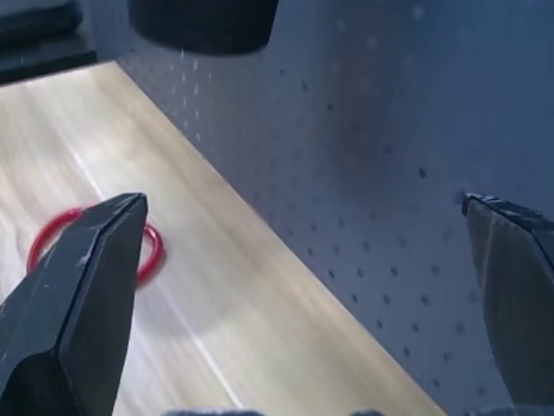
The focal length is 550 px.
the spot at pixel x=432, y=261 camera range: 29 cm.
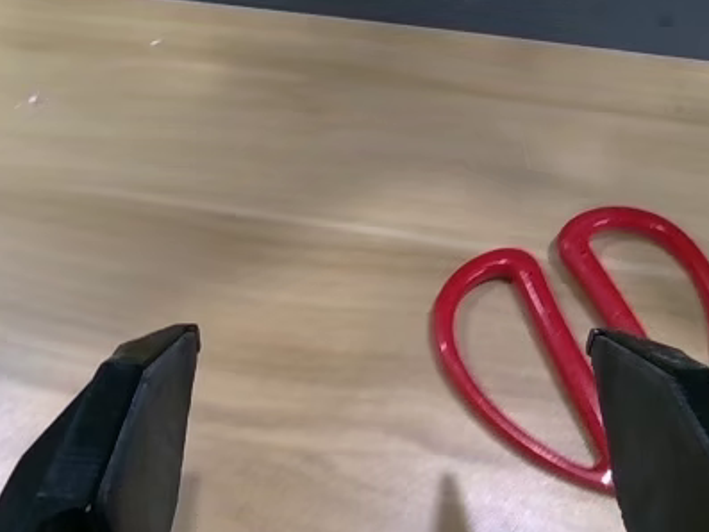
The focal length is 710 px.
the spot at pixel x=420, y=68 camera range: 28 cm.
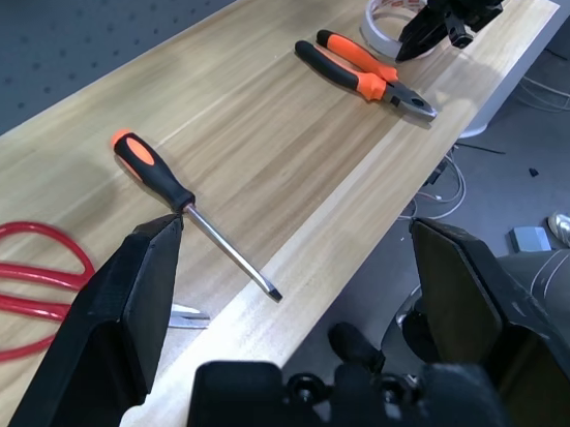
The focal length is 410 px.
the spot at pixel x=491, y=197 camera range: 116 cm.
